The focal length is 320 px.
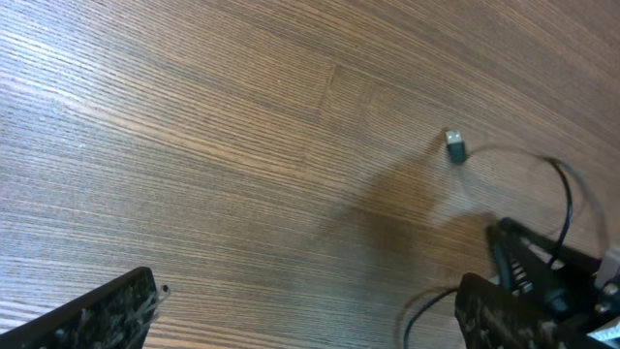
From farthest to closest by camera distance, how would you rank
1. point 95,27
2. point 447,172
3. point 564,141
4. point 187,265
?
point 564,141 → point 447,172 → point 187,265 → point 95,27

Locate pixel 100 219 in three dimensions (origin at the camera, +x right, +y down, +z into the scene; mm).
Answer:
(-139, 29, 206)

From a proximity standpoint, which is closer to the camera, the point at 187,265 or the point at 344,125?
the point at 187,265

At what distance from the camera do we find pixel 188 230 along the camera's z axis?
0.736 feet

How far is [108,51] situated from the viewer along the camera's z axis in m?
0.197

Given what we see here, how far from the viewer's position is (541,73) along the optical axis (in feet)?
1.023

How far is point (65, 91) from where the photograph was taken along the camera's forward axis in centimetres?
19.2

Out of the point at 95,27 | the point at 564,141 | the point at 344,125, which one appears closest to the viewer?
the point at 95,27

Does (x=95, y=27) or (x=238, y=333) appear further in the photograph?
(x=238, y=333)

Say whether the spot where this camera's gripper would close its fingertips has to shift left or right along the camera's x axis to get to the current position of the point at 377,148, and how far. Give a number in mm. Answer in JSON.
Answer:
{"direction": "right", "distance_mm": 57}

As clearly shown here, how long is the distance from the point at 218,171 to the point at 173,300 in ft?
0.326

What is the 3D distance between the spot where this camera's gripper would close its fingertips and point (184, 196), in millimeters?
155

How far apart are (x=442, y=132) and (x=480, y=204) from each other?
0.085m

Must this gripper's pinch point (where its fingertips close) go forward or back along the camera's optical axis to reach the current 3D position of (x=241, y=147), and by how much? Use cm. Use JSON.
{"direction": "forward", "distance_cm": 13.4}

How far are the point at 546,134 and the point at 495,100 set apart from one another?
0.261 ft

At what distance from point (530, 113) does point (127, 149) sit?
0.362 metres

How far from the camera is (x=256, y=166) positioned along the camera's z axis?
0.769 feet

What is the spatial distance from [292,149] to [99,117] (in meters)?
0.129

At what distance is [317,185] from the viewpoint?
0.251 metres

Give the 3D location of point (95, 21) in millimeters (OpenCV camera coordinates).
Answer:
(-134, -95, 193)

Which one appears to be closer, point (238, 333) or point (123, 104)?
point (123, 104)

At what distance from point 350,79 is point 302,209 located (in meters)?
0.110

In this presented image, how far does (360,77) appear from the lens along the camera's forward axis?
0.252m

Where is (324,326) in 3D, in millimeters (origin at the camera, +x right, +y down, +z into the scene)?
(12, 129, 268)

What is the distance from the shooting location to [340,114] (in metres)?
0.250

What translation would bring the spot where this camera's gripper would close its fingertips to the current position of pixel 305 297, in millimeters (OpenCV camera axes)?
(-3, 67, 164)

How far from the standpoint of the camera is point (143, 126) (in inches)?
8.19
